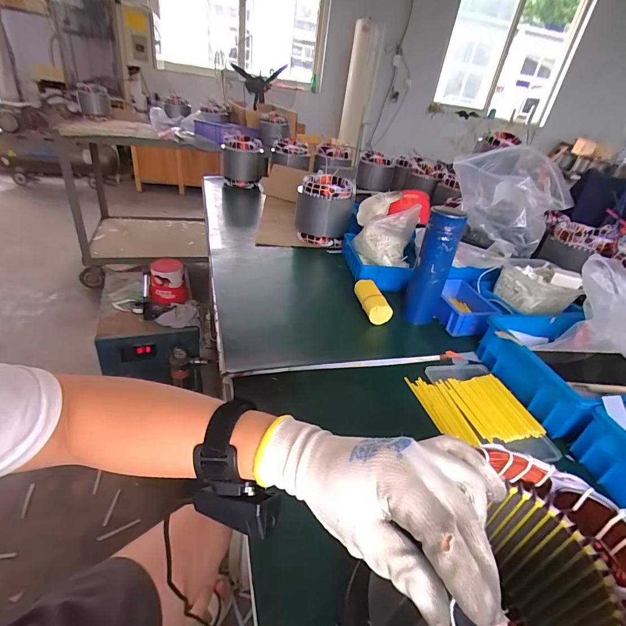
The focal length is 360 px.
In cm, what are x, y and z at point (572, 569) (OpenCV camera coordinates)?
(17.9, 17.7, 24.7)

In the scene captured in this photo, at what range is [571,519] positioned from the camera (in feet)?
0.84

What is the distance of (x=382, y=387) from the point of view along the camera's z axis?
1.872ft

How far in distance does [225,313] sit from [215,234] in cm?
40.4

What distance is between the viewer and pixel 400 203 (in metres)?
0.95

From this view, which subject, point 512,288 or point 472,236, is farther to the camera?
point 472,236

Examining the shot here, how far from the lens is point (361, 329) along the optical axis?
0.67m

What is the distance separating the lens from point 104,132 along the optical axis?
5.852ft

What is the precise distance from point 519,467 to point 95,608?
1.685 feet

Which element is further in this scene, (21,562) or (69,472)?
(69,472)

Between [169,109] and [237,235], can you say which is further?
[169,109]

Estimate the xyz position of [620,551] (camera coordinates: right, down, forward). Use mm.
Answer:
(195, 152, 227)

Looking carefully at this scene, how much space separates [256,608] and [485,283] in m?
0.70

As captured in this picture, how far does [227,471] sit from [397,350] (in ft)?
1.38

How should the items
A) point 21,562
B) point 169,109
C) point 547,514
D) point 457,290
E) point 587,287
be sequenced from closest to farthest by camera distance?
point 547,514
point 587,287
point 457,290
point 21,562
point 169,109

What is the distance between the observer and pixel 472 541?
19.7 cm

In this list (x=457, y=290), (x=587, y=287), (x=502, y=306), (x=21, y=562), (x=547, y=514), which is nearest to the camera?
(x=547, y=514)

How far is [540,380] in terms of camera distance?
0.52 metres

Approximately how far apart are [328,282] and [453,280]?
273 millimetres

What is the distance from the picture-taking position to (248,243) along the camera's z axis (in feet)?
3.18

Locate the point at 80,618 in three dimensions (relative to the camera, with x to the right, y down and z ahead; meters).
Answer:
(-0.274, 0.362, 0.424)

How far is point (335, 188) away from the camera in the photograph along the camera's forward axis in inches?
36.43

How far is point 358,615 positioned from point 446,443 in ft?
0.61
